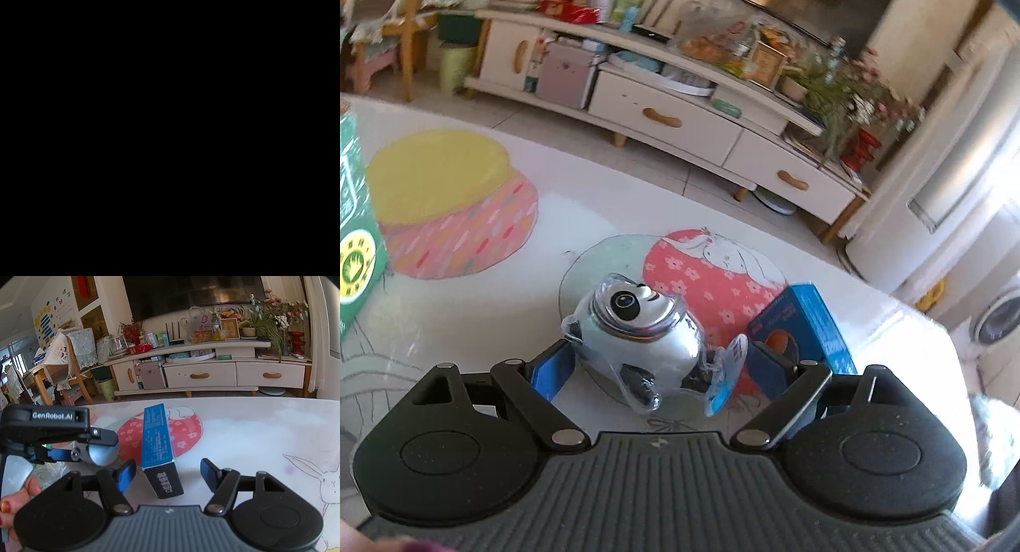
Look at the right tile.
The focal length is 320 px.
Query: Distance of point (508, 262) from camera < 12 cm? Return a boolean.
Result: false
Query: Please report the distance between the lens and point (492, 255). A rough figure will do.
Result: 18 cm
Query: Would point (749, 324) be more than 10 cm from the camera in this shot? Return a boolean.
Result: true
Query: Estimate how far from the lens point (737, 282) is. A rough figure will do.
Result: 24 cm
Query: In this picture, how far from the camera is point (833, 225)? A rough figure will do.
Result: 127 cm
